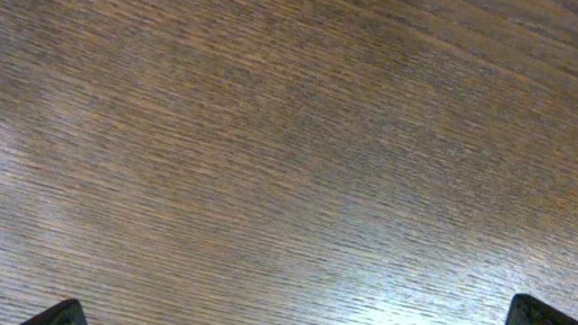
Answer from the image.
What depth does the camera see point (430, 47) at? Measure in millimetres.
125 mm.
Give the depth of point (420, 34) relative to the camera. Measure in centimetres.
About 12.4 cm from the camera.
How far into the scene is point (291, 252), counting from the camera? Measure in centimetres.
Close to 14.7 cm.
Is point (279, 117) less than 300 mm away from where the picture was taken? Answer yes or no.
Yes
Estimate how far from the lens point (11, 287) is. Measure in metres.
Somewhere near 0.151 m.
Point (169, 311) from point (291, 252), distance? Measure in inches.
I'd say 2.0 in.
